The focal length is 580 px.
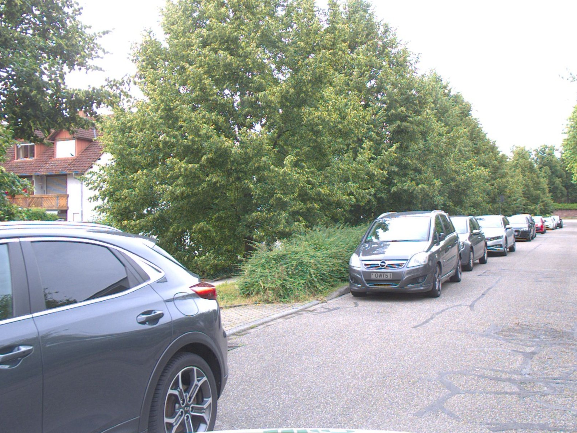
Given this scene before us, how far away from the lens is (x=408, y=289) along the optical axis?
10625mm

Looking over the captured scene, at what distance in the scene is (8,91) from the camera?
8.32 m

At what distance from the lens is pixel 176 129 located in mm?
14764

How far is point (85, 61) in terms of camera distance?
8.62 meters

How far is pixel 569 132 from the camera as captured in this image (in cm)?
5479

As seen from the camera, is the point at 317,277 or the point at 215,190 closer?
the point at 317,277

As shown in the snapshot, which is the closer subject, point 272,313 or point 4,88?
point 4,88

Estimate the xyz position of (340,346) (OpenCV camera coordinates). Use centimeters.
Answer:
(63, 149, 702)

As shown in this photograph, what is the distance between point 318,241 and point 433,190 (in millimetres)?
11287

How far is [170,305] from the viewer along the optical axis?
3.60m

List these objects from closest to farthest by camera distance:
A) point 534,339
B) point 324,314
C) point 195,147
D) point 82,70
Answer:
point 534,339, point 82,70, point 324,314, point 195,147

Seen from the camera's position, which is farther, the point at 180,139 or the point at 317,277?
the point at 180,139

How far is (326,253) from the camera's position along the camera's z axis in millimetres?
12680

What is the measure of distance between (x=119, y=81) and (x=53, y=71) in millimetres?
996

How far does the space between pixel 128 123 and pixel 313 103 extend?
17.7 ft

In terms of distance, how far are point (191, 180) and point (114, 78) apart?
6.35 meters

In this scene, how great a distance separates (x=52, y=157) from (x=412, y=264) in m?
41.3

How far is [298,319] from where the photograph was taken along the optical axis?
30.0 ft

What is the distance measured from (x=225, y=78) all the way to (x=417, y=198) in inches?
407

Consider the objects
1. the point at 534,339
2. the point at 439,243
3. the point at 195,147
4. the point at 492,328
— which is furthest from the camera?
the point at 195,147

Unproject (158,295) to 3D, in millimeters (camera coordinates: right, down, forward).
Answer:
(-768, 445, 3441)

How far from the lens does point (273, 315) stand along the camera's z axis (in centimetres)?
941

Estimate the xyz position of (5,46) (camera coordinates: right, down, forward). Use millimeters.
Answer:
(-3313, -1899, 6745)
